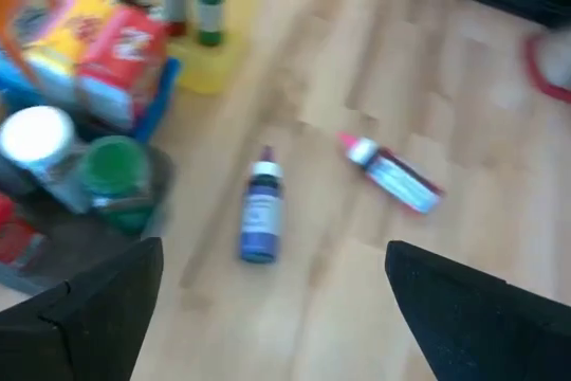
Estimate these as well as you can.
Q: Need depth of the small red-capped bottle seen at (384,167) from the camera. Reply in plain English.
A: I'd say 35.3 centimeters.
Q: the small red-capped bottle seen at (384,167), width
Reply in plain English.
A: That'd be about 3.3 centimeters.
Q: Planning a pinch grasp on the purple bottle seen at (261,215): how wide is it? Reply in plain English.
A: Close to 3.3 centimeters.
Q: How big is the small red-capped bottle seen at (384,167) along its longest side? Reply in plain English.
A: Around 12.1 centimeters long.
Q: Need depth of the purple bottle seen at (261,215) from the camera. Reply in plain English.
A: About 31.6 centimeters.
